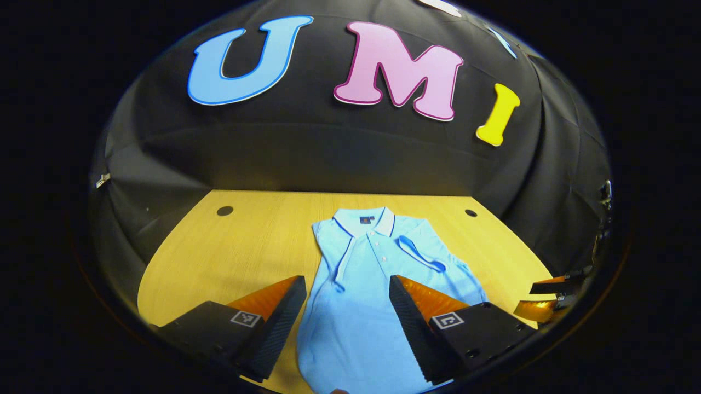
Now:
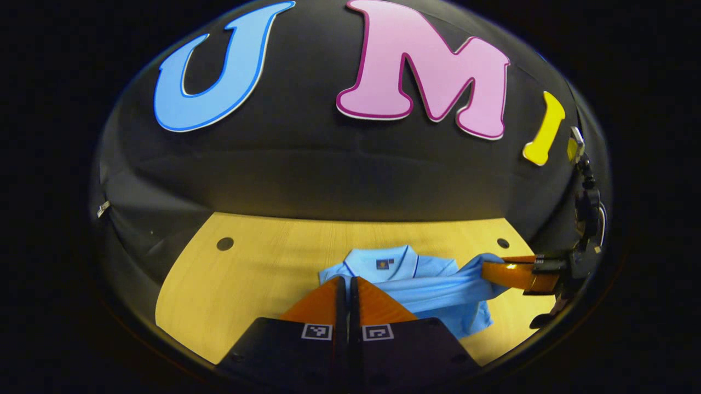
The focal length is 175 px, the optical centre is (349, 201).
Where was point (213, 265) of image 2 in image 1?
[212, 229]
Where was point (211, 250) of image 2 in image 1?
[210, 217]
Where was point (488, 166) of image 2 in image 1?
[445, 142]
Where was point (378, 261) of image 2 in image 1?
[361, 218]
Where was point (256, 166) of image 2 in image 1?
[266, 137]
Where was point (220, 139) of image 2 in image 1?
[241, 114]
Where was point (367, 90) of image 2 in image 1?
[353, 86]
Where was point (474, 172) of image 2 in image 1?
[434, 146]
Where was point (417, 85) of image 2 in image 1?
[385, 83]
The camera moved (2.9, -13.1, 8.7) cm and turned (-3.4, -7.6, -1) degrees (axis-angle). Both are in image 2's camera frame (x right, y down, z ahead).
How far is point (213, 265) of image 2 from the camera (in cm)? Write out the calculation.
In image 1: (212, 229)
Lens distortion: too large to triangulate
Depth ≈ 31.1 cm
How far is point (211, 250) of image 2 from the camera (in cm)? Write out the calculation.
In image 1: (210, 217)
Lens distortion: too large to triangulate
Depth ≈ 35.0 cm
